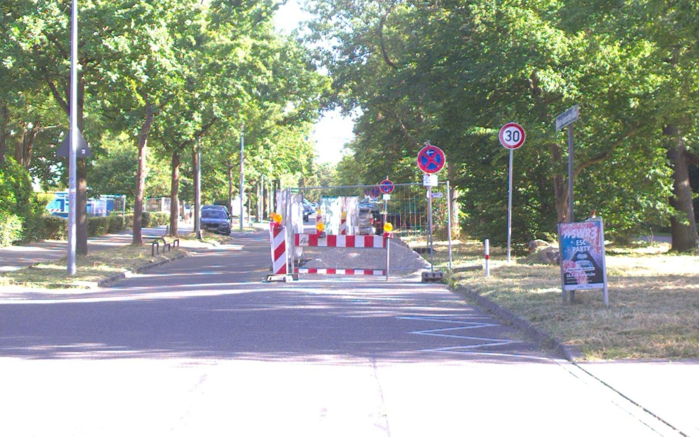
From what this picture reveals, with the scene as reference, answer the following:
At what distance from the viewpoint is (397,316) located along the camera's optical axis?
23.8 m

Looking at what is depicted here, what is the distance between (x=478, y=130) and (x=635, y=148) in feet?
27.8

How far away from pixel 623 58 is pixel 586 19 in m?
4.75

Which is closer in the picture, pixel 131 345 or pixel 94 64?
pixel 131 345

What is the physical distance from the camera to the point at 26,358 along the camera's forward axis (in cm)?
1765

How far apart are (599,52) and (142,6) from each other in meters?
11.5

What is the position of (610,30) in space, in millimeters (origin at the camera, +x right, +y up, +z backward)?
(6209, 4431, -40612)

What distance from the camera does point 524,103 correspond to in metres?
44.8

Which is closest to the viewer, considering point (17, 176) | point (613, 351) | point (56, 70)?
point (613, 351)

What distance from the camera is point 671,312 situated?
20605mm

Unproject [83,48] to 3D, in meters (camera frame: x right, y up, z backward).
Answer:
(-7.03, 4.46, -45.16)

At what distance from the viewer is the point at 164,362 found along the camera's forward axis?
16925 millimetres

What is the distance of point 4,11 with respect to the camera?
42.4 meters

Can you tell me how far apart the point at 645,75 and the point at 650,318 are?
24617 millimetres

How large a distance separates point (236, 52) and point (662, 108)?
17.3 meters

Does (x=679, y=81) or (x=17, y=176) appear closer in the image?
(x=679, y=81)

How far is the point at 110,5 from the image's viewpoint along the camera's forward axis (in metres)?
42.9

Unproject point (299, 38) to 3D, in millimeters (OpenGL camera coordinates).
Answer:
(-2066, 7300, -69824)

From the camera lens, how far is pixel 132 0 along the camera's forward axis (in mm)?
43996

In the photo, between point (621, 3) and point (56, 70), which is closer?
point (621, 3)

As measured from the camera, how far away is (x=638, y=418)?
12.5m

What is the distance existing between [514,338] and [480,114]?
29.2 meters

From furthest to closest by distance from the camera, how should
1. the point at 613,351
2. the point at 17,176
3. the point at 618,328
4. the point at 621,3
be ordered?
the point at 17,176
the point at 621,3
the point at 618,328
the point at 613,351
